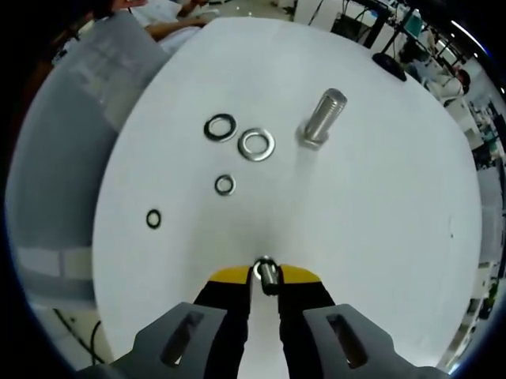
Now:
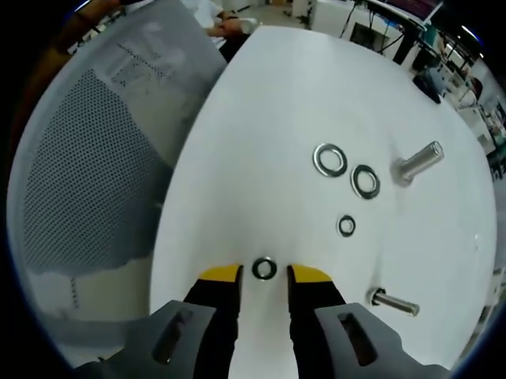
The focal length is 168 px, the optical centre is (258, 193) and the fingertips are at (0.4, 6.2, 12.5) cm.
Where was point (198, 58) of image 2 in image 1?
[143, 58]
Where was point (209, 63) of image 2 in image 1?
[154, 60]
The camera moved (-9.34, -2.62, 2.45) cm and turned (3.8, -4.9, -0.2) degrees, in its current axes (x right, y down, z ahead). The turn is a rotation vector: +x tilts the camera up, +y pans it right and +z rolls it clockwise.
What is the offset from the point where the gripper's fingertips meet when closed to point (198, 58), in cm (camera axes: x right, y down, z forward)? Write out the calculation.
Same point in image 1: (143, 58)
Lens distortion: too large to triangulate
Depth: about 16.2 cm
Right of the camera: about -8.2 cm
Down from the camera: about -18.5 cm
From the fingertips = (right, down, depth) - fingertips = (-8.2, -18.5, 16.2) - (0.4, 6.2, 12.5) = (-8.6, -24.7, 3.7) cm
Between the fingers? no
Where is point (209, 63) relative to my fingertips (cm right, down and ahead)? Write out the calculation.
Same point in image 1: (154, 60)
Lens distortion: too large to triangulate
Depth: about 18.1 cm
Right of the camera: about -7.0 cm
Down from the camera: about -18.7 cm
From the fingertips = (right, down, depth) - fingertips = (-7.0, -18.7, 18.1) - (0.4, 6.2, 12.5) = (-7.4, -24.9, 5.6) cm
Between the fingers? no
